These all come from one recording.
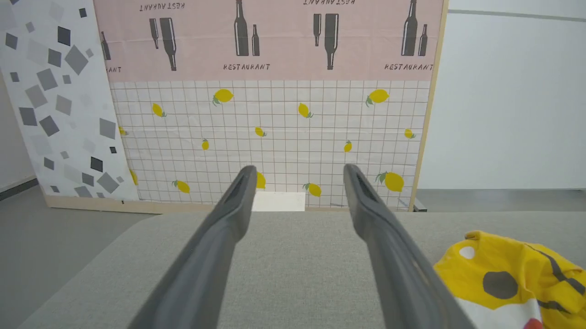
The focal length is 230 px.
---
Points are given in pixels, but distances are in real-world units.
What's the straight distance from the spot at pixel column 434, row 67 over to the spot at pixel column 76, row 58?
About 1348 millimeters.
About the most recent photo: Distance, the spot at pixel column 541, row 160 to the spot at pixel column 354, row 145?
About 1037 millimeters.
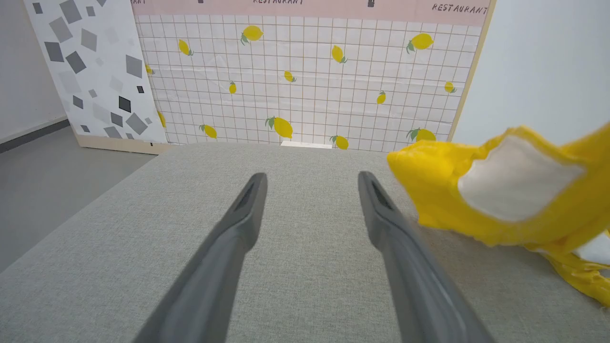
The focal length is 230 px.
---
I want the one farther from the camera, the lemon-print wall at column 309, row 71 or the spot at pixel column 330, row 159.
The lemon-print wall at column 309, row 71.
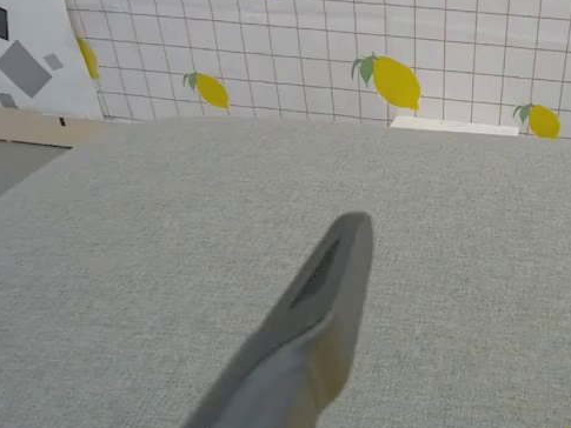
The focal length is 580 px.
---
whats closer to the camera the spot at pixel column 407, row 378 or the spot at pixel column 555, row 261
The spot at pixel column 407, row 378.
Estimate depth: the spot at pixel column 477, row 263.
About 290 millimeters.
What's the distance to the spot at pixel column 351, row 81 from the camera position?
About 978 millimeters.
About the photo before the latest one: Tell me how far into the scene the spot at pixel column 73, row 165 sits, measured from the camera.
About 1055 millimeters.
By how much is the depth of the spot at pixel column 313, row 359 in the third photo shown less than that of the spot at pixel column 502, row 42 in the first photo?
829 millimeters.
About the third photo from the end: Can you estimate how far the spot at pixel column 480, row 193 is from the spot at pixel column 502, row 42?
About 726 millimeters.
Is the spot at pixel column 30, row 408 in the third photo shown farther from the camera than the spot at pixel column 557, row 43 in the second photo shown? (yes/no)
No.
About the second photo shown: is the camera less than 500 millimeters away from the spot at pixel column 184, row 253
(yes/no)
Yes.
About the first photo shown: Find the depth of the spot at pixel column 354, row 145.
About 894 millimeters.
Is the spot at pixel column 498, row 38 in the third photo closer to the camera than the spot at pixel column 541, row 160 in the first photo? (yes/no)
Yes.
